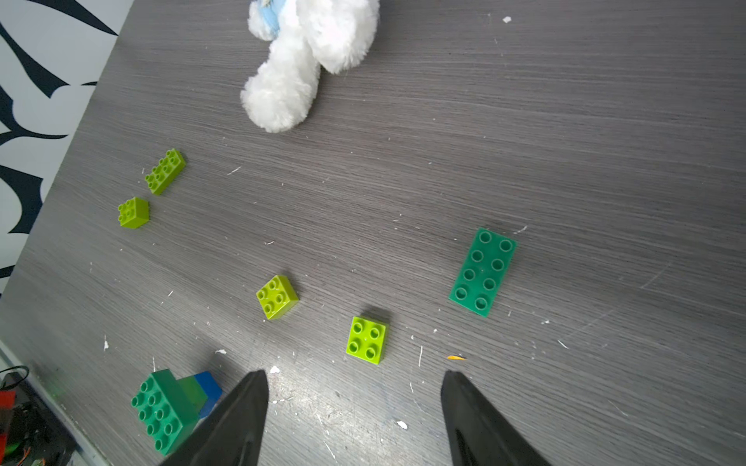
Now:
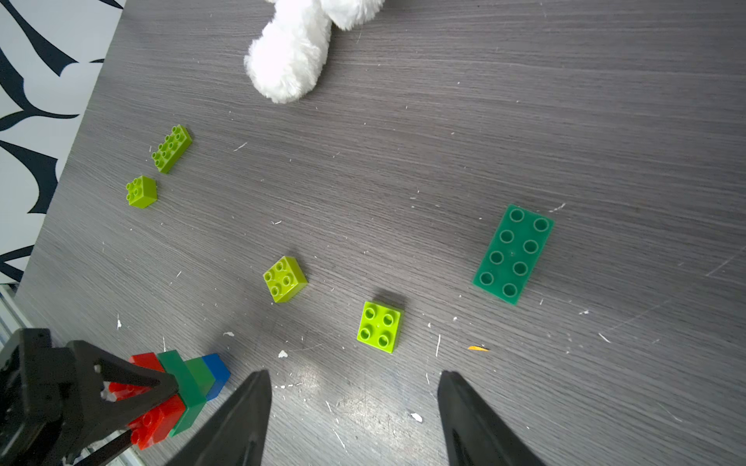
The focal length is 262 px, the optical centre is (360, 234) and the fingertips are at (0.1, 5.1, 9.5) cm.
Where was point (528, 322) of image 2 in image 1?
[498, 332]
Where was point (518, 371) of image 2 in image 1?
[491, 376]
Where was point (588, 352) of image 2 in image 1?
[550, 358]
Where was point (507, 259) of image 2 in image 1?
[478, 276]
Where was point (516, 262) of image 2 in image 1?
[486, 278]
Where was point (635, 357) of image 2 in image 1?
[588, 361]
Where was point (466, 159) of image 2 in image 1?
[442, 186]
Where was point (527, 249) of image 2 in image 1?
[494, 267]
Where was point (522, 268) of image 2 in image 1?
[491, 284]
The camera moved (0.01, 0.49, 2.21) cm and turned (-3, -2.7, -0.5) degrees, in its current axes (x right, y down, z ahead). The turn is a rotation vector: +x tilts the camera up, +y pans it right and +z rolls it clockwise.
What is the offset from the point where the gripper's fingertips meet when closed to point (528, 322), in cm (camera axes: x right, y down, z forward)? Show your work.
Same point in image 1: (498, 332)
Lens distortion: small
Corrected for the turn = (498, 332) rotated by (3, 2.7, 0.5) degrees = (511, 320)
Shift in x = 511 - 528 = -17 px
Pixels from centre = 511 - 360 = 151 px
Depth = (focal length * move right - pixels from centre * move ahead) / shift = (262 * 0.01 - 151 * 2.21) / (-17) = (2.62 - 333.71) / (-17) = -331.09 / (-17) = 19.5 cm
Right of the camera: about 12.6 cm
Down from the camera: about 6.1 cm
From the fingertips = (right, down, depth) - fingertips = (12.6, 6.1, 19.5) - (0.1, 5.1, 9.5) = (12.5, 1.0, 10.0) cm
Between the fingers? no
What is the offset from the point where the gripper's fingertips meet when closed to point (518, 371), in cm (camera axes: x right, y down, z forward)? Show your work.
Same point in image 1: (491, 376)
Lens distortion: small
Corrected for the turn = (491, 376) rotated by (3, 2.7, 0.5) degrees = (502, 363)
Shift in x = 502 - 518 = -16 px
Pixels from centre = 502 - 360 = 142 px
Depth = (focal length * move right - pixels from centre * move ahead) / shift = (262 * 0.01 - 142 * 2.21) / (-16) = (2.62 - 313.82) / (-16) = -311.2 / (-16) = 19.4 cm
Right of the camera: about 11.8 cm
Down from the camera: about 9.4 cm
From the fingertips = (right, down, depth) - fingertips = (11.8, 9.4, 19.4) - (0.1, 5.1, 9.5) = (11.7, 4.3, 9.9) cm
Between the fingers? no
